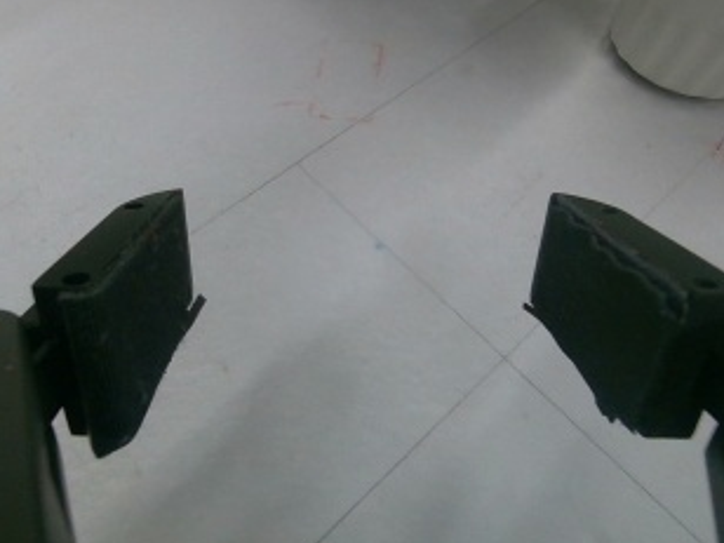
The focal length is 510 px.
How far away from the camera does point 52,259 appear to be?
15.2 cm

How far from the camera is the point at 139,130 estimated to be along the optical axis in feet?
0.587

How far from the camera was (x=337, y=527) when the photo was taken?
124mm

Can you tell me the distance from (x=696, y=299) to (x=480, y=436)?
0.076m

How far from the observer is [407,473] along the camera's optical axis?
0.131 m

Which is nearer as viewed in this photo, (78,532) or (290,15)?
(78,532)

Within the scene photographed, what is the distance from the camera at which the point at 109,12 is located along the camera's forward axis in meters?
0.207

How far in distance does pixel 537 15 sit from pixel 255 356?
0.184 meters

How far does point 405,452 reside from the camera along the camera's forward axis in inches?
5.26

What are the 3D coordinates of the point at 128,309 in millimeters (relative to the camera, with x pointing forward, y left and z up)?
(77, 36, -6)

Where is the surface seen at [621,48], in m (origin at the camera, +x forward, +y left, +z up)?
(0.200, -0.099, 0.085)

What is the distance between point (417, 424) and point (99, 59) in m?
0.181

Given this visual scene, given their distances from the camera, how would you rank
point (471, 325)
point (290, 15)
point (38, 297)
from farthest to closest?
point (290, 15) > point (471, 325) > point (38, 297)

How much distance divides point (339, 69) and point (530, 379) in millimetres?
133

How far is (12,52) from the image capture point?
0.194 metres

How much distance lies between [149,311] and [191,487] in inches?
2.50

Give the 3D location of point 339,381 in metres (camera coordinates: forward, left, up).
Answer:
(0.141, 0.006, -0.031)

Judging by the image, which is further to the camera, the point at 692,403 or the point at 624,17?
the point at 624,17

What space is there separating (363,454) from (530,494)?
0.141 feet

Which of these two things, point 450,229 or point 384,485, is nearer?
point 384,485

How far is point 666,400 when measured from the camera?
80mm

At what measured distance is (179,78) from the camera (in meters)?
0.192

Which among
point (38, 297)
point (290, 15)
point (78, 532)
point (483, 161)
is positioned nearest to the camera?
point (38, 297)
